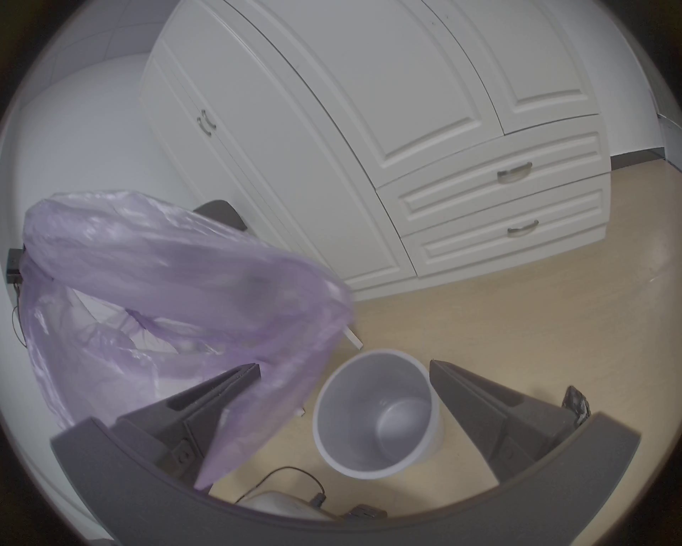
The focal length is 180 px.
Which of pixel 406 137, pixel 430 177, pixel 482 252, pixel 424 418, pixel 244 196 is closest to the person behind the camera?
pixel 424 418

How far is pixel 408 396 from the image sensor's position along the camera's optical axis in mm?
406

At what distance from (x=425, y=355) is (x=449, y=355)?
0.249 ft

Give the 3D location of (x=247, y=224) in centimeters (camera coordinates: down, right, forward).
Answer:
(-23.4, -44.3, 79.8)

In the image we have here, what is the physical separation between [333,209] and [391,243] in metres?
0.236

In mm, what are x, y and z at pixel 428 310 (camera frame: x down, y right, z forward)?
(136, 324, 635)

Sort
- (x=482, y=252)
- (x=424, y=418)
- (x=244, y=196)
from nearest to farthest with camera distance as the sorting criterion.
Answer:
(x=424, y=418) < (x=482, y=252) < (x=244, y=196)

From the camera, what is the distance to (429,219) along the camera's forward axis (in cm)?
52.8

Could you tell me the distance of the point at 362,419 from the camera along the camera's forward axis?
0.380 m

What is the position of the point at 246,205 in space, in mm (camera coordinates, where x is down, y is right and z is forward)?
(-297, -412, 723)

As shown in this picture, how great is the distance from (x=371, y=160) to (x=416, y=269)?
41.5cm

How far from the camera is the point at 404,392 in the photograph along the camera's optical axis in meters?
0.403

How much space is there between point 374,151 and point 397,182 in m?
0.112

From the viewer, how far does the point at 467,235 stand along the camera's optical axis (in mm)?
515

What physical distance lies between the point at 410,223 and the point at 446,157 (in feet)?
0.741

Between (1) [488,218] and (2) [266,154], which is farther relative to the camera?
(2) [266,154]

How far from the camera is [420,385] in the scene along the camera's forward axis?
0.320 metres

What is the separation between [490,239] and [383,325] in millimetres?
496

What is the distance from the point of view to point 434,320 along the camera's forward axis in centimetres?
58.8

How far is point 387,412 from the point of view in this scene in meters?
0.423

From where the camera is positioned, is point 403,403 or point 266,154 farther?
point 266,154

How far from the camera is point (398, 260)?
2.192ft
